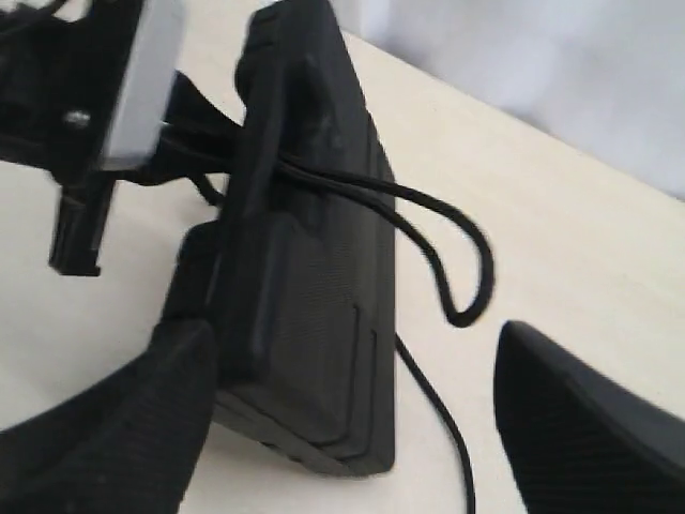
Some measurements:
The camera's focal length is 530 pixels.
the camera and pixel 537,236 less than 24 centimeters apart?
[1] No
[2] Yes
1
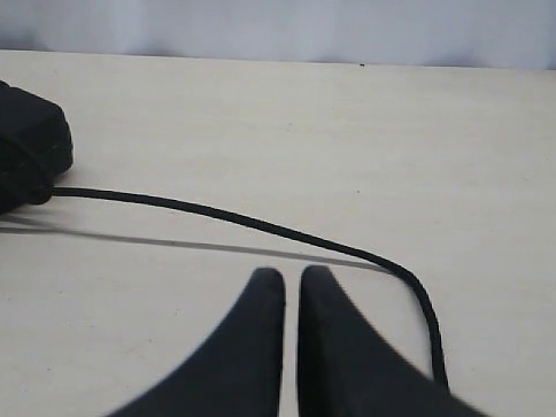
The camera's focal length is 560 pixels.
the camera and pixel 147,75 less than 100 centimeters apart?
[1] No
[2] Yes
2
